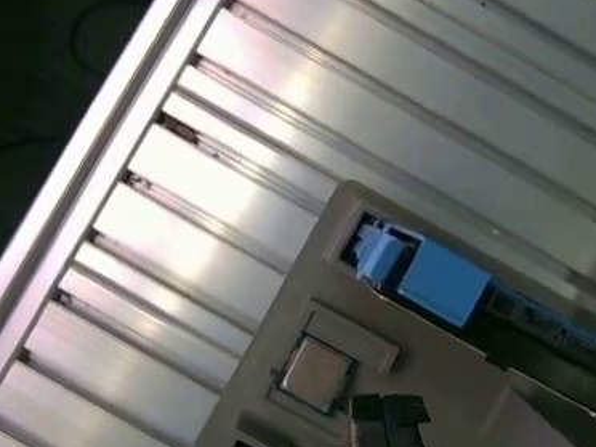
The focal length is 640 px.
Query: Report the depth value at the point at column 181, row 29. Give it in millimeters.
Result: 378 millimeters.
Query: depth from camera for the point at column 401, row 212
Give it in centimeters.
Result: 37.2 centimeters.
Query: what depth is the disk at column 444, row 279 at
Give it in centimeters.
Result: 21.7 centimeters.
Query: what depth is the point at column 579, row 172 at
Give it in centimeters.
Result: 37.1 centimeters.
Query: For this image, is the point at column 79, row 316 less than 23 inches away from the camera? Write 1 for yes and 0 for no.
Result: 1
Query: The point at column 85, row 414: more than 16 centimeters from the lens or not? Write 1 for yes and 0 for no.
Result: 1
